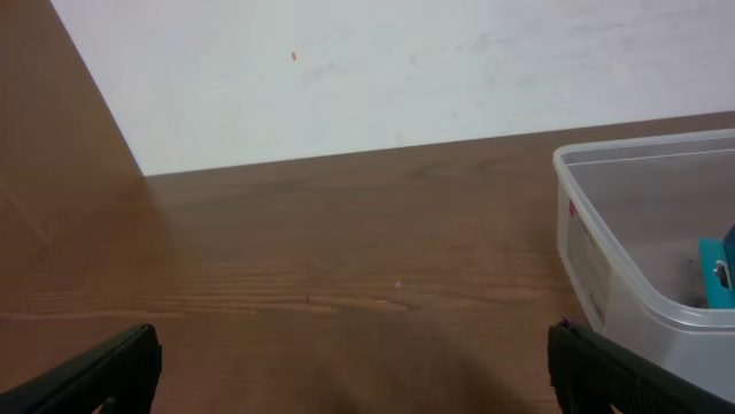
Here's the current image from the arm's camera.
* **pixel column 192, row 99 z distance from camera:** 61.6 cm
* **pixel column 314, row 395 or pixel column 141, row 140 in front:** Pixel column 314, row 395
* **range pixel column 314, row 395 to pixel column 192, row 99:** 53.4 cm
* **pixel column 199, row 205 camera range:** 56.9 cm
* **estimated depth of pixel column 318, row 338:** 31.2 cm
